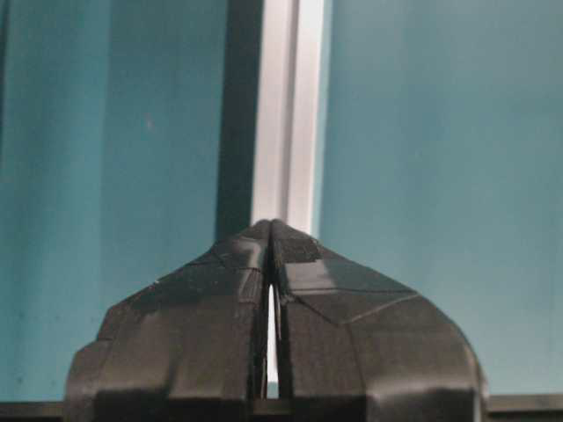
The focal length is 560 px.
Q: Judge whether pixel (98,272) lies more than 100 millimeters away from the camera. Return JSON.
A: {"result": true}
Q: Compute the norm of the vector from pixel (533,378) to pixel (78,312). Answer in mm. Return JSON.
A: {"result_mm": 284}
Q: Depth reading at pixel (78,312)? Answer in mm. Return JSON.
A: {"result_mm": 340}
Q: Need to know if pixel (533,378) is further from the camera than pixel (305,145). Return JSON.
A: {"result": true}
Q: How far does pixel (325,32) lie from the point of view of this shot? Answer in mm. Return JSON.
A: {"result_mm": 344}
